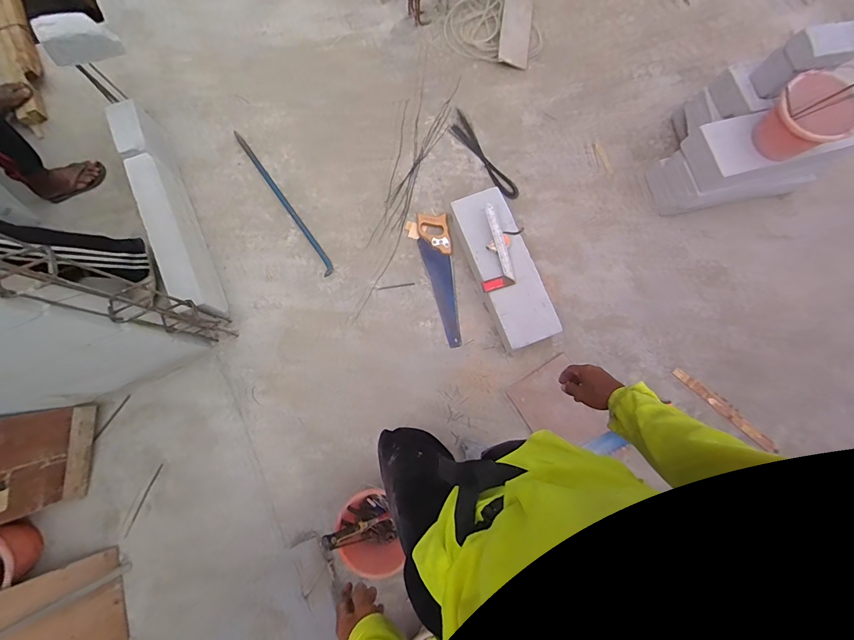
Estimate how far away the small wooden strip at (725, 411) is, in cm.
130.8
